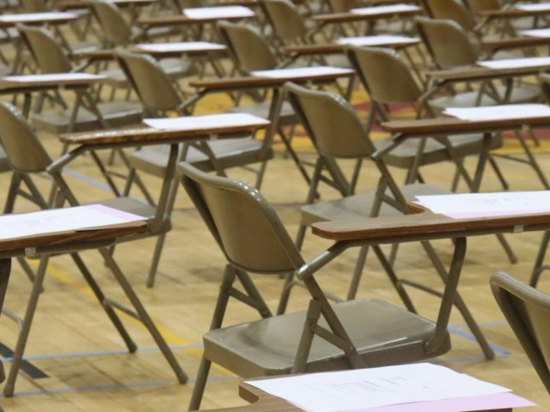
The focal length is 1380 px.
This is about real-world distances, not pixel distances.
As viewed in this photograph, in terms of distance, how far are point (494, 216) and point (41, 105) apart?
5.48m

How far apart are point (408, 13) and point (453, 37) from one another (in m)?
1.96

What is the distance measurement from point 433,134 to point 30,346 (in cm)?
177

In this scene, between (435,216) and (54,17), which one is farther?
(54,17)

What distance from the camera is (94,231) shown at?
3555mm

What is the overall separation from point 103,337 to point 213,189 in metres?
1.96

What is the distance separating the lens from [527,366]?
16.4ft

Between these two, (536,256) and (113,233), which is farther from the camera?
(536,256)

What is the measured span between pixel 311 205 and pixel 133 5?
662 centimetres

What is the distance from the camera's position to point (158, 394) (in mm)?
4745

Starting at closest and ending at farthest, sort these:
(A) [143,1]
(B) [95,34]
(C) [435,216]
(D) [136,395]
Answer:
(C) [435,216] < (D) [136,395] < (A) [143,1] < (B) [95,34]

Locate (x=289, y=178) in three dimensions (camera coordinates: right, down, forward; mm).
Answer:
(86, -167, 8229)

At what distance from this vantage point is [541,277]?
6.10 m

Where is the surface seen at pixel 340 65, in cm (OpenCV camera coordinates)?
(43, -93, 916)

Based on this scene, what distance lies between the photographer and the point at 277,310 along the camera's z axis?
200 inches

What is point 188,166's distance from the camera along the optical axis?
3762 mm

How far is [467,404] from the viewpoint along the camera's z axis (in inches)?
89.0

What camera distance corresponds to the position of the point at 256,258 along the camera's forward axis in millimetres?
3648

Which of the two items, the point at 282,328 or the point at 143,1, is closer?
the point at 282,328

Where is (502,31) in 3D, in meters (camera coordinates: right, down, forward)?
(1.85, -1.42, 11.26)

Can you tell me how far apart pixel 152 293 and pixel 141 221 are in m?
2.39

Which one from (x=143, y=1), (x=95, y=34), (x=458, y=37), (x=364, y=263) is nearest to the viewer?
(x=364, y=263)

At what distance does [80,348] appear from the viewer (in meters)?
5.28
